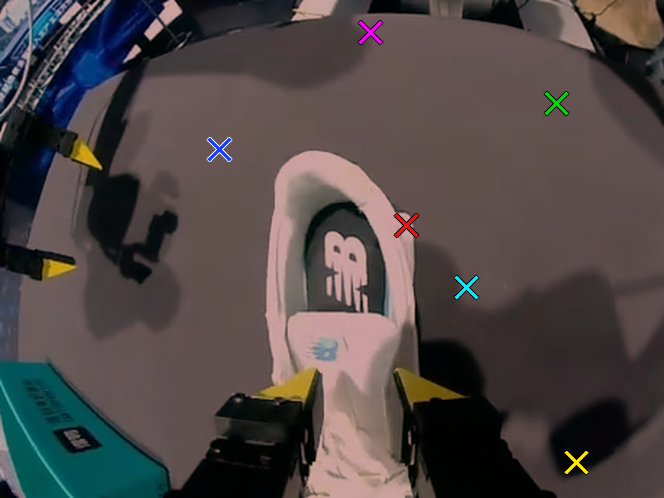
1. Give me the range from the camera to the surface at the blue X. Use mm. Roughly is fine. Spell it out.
three hundred twenty millimetres
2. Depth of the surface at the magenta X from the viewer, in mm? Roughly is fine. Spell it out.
three hundred ten millimetres
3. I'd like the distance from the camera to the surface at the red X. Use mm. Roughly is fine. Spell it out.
two hundred forty-one millimetres
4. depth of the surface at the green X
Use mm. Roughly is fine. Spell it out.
two hundred thirty-one millimetres
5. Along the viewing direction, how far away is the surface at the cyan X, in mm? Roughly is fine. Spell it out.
two hundred twenty-two millimetres
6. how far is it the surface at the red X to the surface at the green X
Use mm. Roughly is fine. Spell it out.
two hundred nineteen millimetres
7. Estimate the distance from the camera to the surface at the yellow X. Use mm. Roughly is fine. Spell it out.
one hundred fifty-four millimetres
